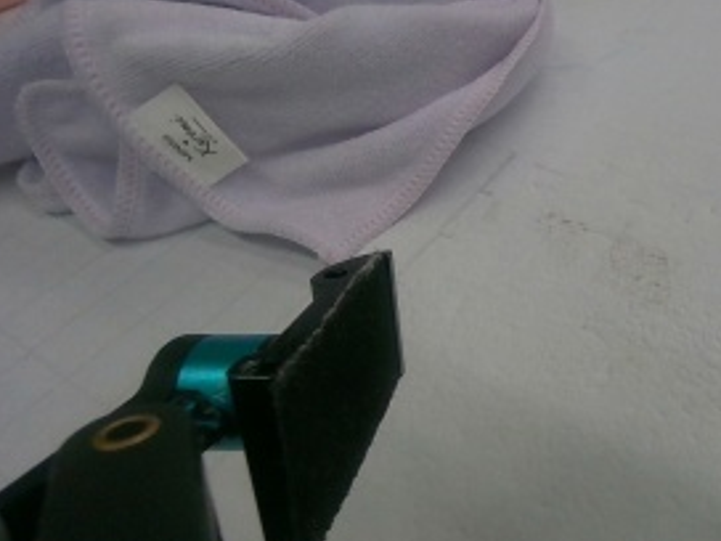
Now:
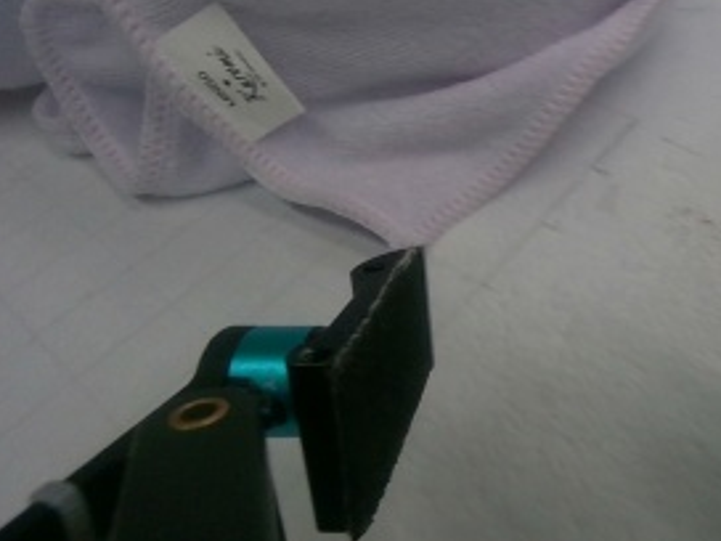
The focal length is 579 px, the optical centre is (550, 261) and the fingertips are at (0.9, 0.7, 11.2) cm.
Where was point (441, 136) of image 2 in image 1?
[357, 173]
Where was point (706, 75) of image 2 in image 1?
[571, 116]
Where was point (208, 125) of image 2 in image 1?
[170, 176]
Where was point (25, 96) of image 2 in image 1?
[9, 170]
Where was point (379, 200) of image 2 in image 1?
[310, 224]
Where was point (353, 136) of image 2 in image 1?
[288, 178]
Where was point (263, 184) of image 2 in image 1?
[217, 220]
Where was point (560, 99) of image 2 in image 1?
[446, 138]
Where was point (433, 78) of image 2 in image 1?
[347, 129]
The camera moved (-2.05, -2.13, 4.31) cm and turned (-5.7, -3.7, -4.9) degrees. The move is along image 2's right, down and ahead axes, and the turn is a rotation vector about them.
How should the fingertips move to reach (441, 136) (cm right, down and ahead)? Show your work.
Match in image 1: (357, 173)
Lens distortion: small
Corrected for the turn = (357, 173) rotated by (5.7, 3.7, 4.9) degrees = (405, 100)
Shift in x = 405 - 441 = -36 px
Pixels from centre = 405 - 550 = -145 px
Depth = (focal length · move right - pixels from centre · move ahead) / shift = (579 · (-2.05) - (-145) · 4.31) / (-36) = (-1186.95 - (-624.95)) / (-36) = -562 / (-36) = 15.6 cm
Right of the camera = (x - centre x) · depth / focal length = (441 - 550) · 15.6 / 579 = -2.9 cm
Down from the camera = (y - centre y) · depth / focal length = (136 - 261) · 15.6 / 579 = -3.4 cm
Offset = (right, down, depth) - fingertips = (-2.9, -3.4, 15.6) - (0.9, 0.7, 11.2) = (-3.8, -4.1, 4.4) cm
Would closing now pinch that exact spot? no
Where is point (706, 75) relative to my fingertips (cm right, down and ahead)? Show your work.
Match in image 1: (571, 116)
Lens distortion: small
Corrected for the turn = (571, 116) rotated by (5.7, 3.7, 4.9) degrees = (625, 56)
Shift in x = 625 - 706 = -81 px
Pixels from centre = 625 - 550 = 75 px
Depth = (focal length · move right - pixels from centre · move ahead) / shift = (579 · (-2.05) - 75 · 4.31) / (-81) = (-1186.95 - 323.25) / (-81) = -1510.2 / (-81) = 18.6 cm
Right of the camera = (x - centre x) · depth / focal length = (706 - 550) · 18.6 / 579 = 5.0 cm
Down from the camera = (y - centre y) · depth / focal length = (75 - 261) · 18.6 / 579 = -6.0 cm
Offset = (right, down, depth) - fingertips = (5.0, -6.0, 18.6) - (0.9, 0.7, 11.2) = (4.1, -6.7, 7.4) cm
Would closing now pinch that exact spot? no
